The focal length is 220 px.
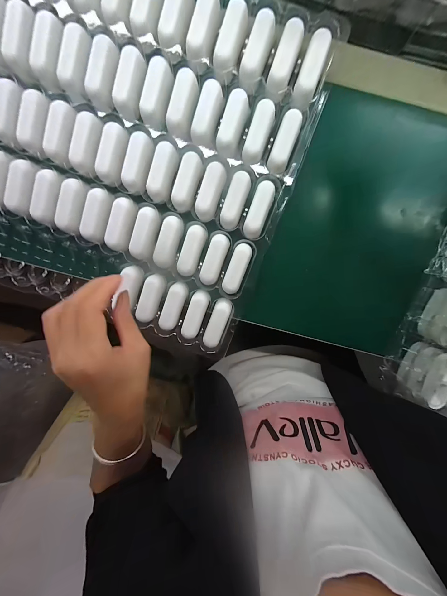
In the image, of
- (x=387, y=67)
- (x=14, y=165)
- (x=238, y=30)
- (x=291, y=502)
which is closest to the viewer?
(x=291, y=502)

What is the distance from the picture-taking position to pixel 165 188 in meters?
0.254

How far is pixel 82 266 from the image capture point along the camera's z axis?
289mm

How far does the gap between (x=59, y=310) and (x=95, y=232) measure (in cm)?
12.0

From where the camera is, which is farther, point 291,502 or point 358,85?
point 358,85

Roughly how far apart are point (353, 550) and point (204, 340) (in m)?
0.209

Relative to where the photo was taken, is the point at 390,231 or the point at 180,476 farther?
the point at 390,231

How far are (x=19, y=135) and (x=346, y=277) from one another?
49.2 cm

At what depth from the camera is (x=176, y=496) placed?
0.836 feet

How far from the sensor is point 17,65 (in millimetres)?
239

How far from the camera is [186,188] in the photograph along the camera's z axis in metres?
0.251

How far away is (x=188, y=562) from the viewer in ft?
0.735

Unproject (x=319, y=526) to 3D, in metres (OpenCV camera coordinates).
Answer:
(0.068, 0.161, 0.154)

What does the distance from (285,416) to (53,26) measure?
496mm

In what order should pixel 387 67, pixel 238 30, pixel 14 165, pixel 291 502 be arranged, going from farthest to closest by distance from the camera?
pixel 387 67 → pixel 14 165 → pixel 238 30 → pixel 291 502

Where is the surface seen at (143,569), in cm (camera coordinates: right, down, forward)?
(-7.7, 26.3, 21.2)

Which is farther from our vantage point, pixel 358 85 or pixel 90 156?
pixel 358 85

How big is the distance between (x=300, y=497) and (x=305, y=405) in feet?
0.369

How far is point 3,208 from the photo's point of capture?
0.262m

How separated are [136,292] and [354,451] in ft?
0.949

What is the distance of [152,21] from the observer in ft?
0.746

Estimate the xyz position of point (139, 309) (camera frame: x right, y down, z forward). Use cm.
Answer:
(-10.6, 1.4, 27.6)

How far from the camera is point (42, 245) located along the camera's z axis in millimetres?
286
